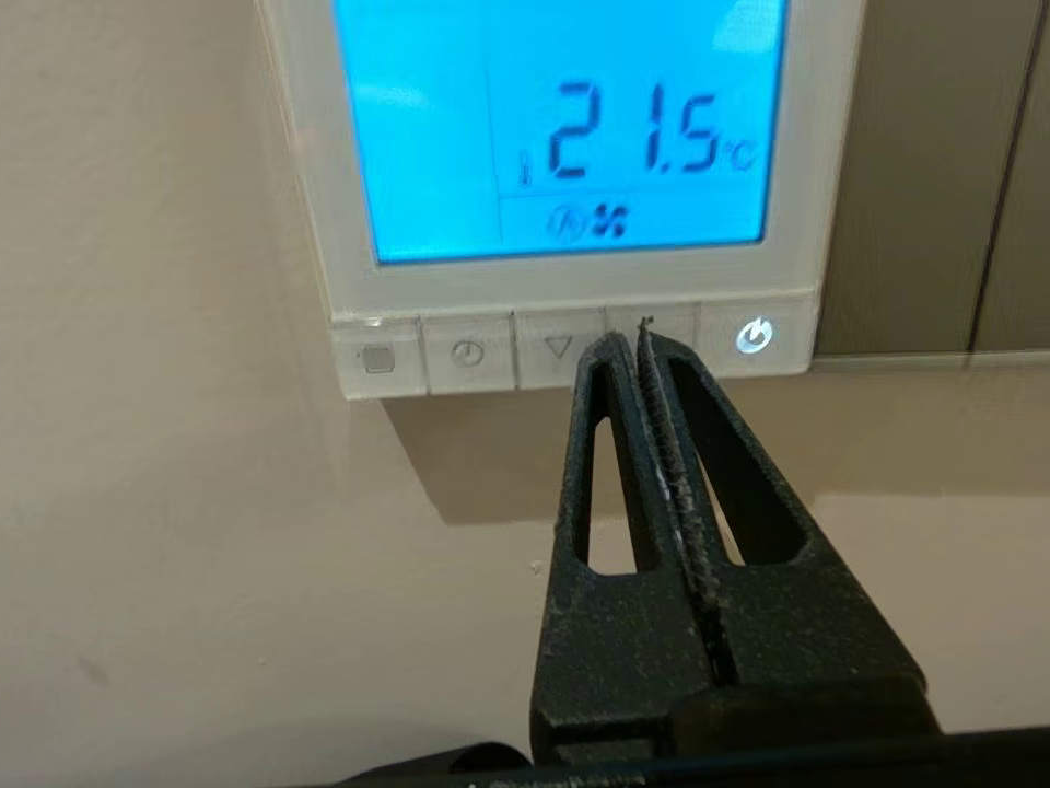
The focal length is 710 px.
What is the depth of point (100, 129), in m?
0.119
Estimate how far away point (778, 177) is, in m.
0.107
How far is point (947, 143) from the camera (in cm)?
10.8
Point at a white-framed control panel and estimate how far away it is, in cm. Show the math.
Pixel: (826, 165)
Opposite edges: (305, 200), (835, 200)
Size in the image = 835 - 305 = 530 px
Real size: about 8.2 cm
Distance = focal length * real size / size in the image = 710 * 8.2 / 530 = 11.0 cm
